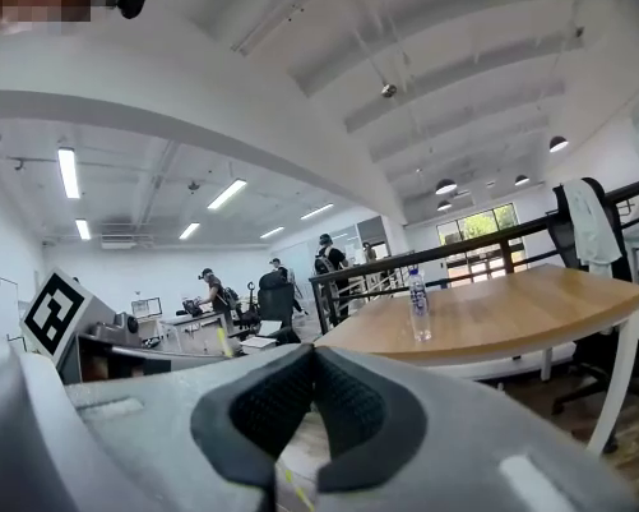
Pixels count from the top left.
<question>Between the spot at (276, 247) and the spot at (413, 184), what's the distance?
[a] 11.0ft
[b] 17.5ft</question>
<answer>[b]</answer>
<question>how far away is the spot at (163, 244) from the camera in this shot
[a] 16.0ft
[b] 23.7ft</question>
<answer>[a]</answer>
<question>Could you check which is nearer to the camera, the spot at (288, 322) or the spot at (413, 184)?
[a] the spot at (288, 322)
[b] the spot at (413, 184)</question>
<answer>[a]</answer>
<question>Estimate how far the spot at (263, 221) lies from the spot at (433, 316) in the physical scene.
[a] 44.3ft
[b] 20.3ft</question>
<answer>[b]</answer>
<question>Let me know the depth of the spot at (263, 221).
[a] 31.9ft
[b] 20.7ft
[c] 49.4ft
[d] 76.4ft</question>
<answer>[b]</answer>
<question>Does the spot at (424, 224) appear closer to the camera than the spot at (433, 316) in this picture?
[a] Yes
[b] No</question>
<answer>[b]</answer>
